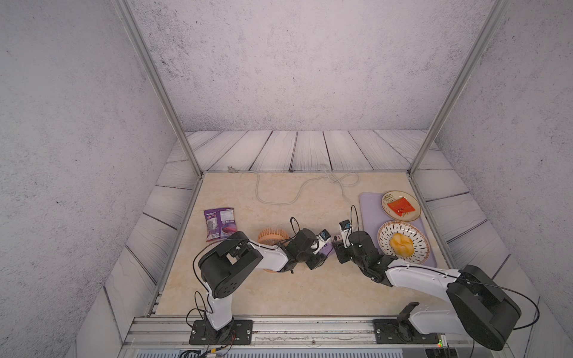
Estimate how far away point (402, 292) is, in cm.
83.2
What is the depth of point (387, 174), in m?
1.231
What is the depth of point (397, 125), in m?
1.055
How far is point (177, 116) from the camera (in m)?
1.008
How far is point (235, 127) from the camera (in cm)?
106.4
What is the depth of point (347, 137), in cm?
110.8
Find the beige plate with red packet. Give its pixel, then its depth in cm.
(400, 205), 106.4 cm
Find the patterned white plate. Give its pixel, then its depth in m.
(390, 228), 0.983 m
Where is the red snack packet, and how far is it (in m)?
(401, 206), 1.052 m
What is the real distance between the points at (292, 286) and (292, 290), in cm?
1.2
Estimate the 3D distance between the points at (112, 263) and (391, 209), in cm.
107.8
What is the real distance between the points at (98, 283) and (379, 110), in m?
1.168
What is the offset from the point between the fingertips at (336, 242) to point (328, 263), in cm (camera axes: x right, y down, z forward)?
-3.0, 9.0, 1.4
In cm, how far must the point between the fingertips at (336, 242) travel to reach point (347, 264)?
10.2
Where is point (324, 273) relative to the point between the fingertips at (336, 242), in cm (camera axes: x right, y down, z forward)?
-4.9, 11.7, -1.9
